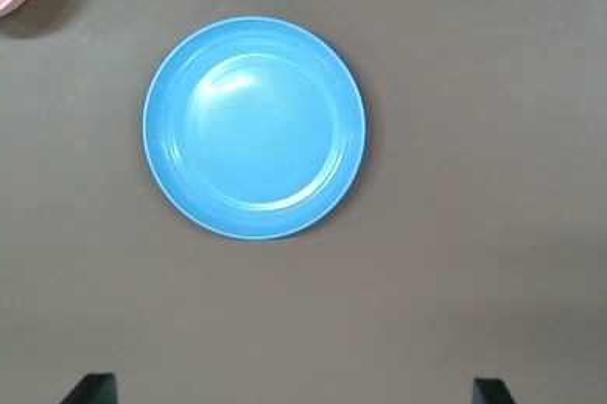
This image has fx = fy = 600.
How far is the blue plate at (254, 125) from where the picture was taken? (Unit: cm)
From where the picture was taken, the blue plate at (254, 125) is about 55.1 cm away.
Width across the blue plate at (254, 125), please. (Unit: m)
The real-world width of the blue plate at (254, 125) is close to 0.201 m.
